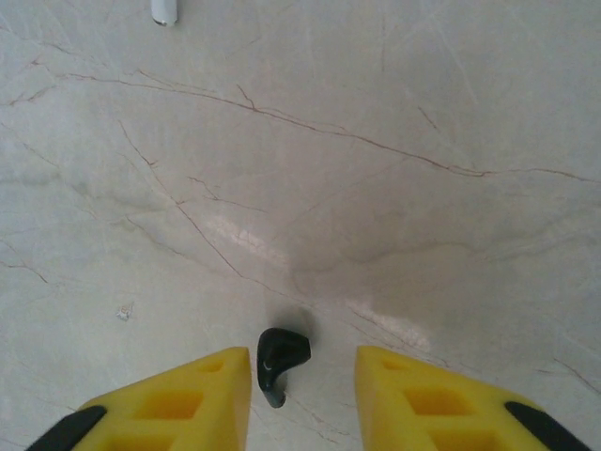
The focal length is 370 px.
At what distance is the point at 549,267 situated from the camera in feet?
0.29

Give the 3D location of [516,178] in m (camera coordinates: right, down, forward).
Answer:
(0.051, -0.011, 0.086)

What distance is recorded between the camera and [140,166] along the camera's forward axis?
4.57 inches

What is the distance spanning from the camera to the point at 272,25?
9.1cm

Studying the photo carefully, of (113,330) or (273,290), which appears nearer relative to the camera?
(273,290)

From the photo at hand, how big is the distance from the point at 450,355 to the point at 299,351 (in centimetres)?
4.3

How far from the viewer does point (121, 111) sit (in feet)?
0.37

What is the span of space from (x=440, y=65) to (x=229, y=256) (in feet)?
0.26

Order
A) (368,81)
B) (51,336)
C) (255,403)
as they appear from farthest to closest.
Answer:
(51,336), (255,403), (368,81)

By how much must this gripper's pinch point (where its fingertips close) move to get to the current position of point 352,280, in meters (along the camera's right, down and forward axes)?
(0.015, -0.020, 0.013)

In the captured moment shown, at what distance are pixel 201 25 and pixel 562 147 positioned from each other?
0.09 metres

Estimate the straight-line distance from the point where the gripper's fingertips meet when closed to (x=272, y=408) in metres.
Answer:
0.05

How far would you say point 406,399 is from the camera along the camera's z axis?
0.213ft

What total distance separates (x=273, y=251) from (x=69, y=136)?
0.258ft

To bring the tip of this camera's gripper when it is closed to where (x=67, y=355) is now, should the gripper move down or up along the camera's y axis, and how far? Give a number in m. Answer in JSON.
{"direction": "down", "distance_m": 0.021}

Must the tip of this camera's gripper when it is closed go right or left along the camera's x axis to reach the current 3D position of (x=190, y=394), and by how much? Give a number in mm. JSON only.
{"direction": "left", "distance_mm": 22}

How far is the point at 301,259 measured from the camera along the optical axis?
10.9 cm

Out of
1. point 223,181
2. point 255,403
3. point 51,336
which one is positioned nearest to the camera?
point 223,181

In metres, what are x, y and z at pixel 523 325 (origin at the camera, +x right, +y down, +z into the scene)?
(0.059, 0.026, 0.096)

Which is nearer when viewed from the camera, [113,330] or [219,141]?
[219,141]

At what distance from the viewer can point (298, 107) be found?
96 mm

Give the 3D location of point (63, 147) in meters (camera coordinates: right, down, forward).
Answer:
(-0.078, -0.027, 0.123)

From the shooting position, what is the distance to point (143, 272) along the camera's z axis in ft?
0.42

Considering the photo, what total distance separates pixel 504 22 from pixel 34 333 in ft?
0.66

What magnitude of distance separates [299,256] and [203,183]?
0.04 m

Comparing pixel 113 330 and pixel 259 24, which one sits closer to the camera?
pixel 259 24

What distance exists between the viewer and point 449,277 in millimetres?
98
